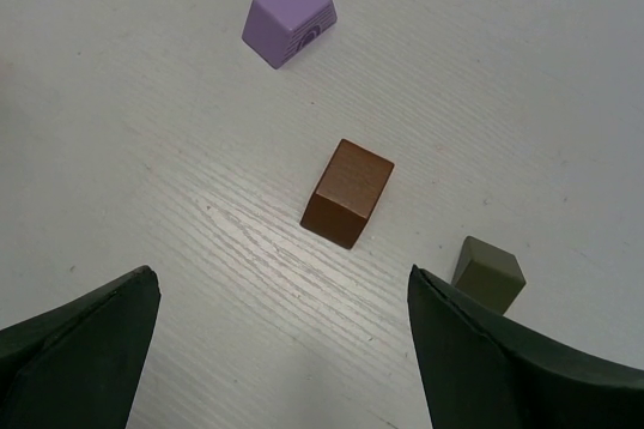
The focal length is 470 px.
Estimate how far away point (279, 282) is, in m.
0.234
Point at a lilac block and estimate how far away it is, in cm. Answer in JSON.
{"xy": [292, 11], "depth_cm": 25.3}
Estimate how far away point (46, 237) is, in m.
0.229
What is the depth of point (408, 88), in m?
0.276
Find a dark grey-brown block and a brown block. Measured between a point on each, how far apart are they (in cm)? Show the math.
Dark grey-brown block: pixel (488, 275), depth ≈ 22.7 cm
Brown block: pixel (353, 181), depth ≈ 22.8 cm
Difference in the image plane ≈ 8.0 cm
Depth difference = 22.8 - 22.7 = 0.1 cm
Total distance = √(difference in the image plane² + depth difference²) = √(8.0² + 0.1²) = 8.0 cm
